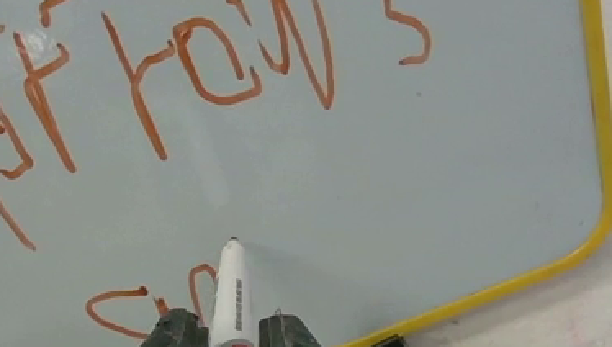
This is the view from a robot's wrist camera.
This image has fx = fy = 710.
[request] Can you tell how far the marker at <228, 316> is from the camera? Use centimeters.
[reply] 12.9 centimeters.
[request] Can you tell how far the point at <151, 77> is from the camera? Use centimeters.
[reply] 21.5 centimeters.
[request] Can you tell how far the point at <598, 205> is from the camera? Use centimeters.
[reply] 27.1 centimeters.
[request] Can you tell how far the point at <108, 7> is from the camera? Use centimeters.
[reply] 20.3 centimeters.
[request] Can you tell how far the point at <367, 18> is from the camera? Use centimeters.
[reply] 22.3 centimeters.
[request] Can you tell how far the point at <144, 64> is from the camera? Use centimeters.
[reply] 21.3 centimeters.
